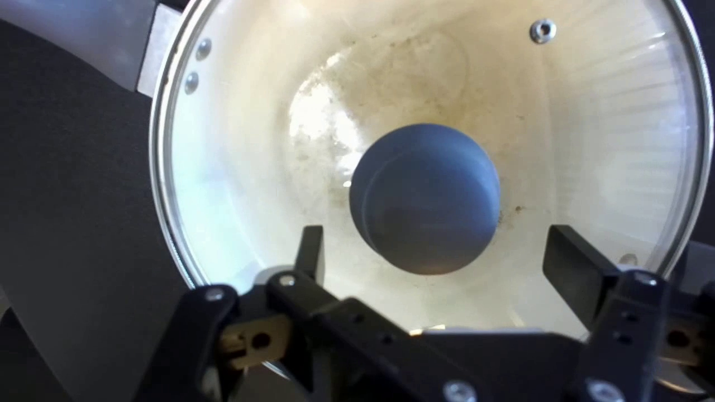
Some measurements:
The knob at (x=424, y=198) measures 2.5 in across.
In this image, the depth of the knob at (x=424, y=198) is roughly 6.6 in.
